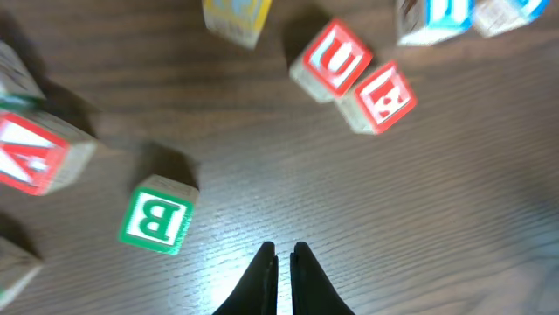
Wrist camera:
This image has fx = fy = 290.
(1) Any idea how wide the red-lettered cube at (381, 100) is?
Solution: about 1.6 in
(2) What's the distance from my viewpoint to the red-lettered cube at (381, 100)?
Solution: about 6.2 in
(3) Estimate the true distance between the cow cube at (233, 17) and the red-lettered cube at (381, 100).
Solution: about 3.5 in
